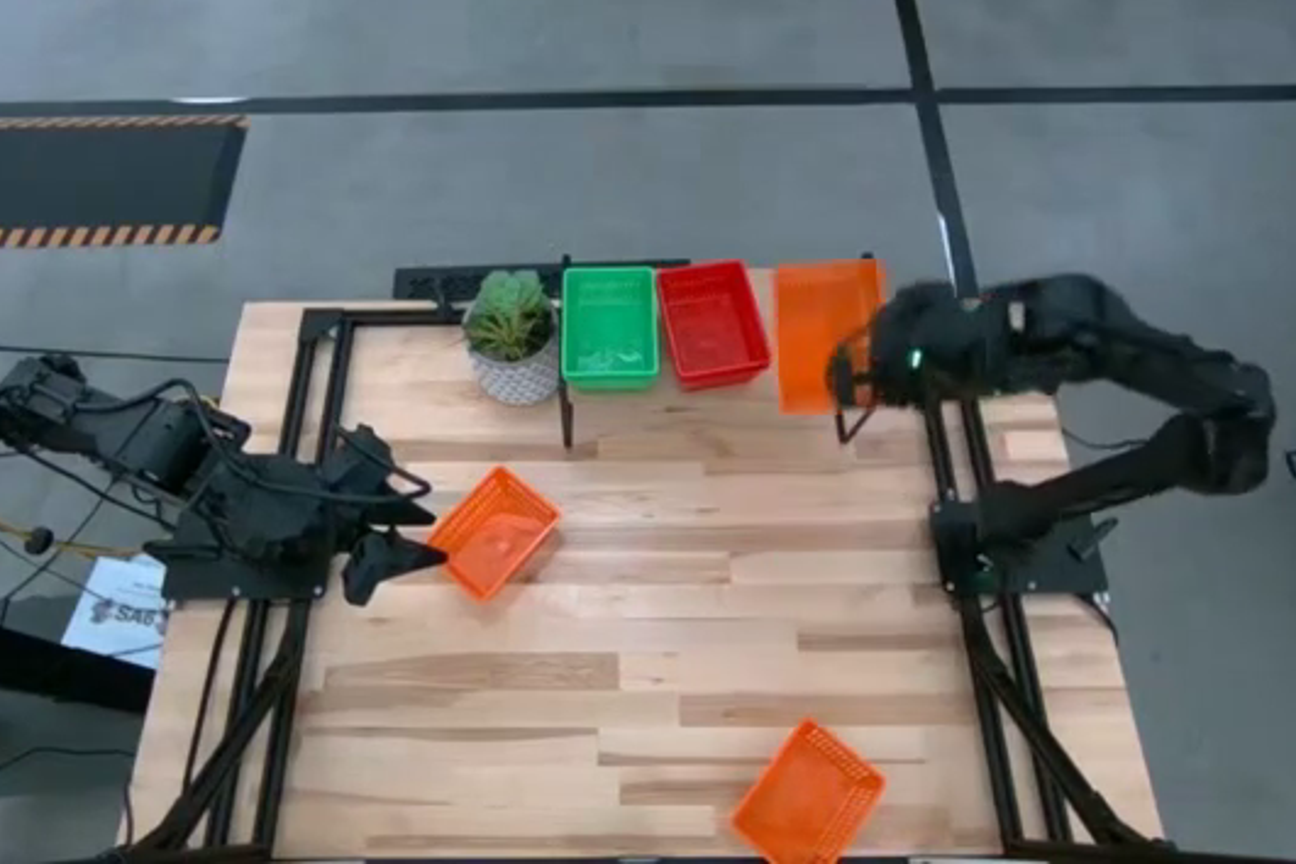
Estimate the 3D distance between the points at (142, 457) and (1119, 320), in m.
0.75
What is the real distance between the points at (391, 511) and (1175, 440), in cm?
74.4
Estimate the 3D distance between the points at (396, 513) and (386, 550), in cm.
12.5
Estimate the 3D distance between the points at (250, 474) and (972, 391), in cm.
57.9
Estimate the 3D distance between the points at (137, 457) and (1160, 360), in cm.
78.4
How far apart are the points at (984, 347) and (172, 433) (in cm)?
63.6
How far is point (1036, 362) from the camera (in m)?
0.57
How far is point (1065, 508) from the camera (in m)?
0.83
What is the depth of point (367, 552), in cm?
63.6
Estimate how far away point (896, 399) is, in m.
0.73
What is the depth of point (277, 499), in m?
0.58
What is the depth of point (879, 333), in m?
0.65
